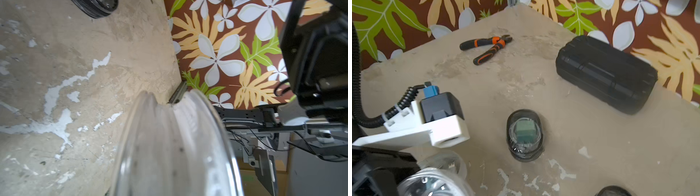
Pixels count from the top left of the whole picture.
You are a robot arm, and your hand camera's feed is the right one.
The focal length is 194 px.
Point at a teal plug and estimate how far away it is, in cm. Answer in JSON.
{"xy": [524, 134], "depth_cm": 40.0}
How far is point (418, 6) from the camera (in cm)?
57.4
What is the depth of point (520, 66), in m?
0.56
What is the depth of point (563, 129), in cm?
45.2
